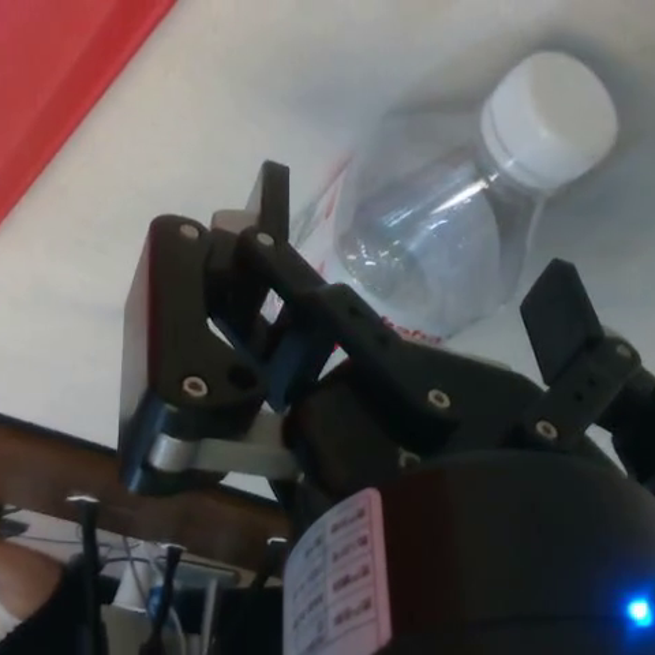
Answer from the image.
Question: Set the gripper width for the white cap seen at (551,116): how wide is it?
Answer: about 3.4 cm

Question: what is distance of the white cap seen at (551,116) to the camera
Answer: about 20.5 cm

